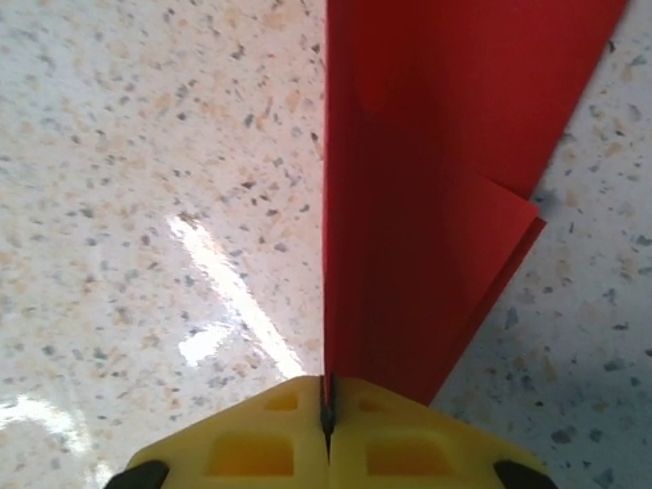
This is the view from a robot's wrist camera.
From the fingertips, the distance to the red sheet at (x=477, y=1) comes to 3 in.
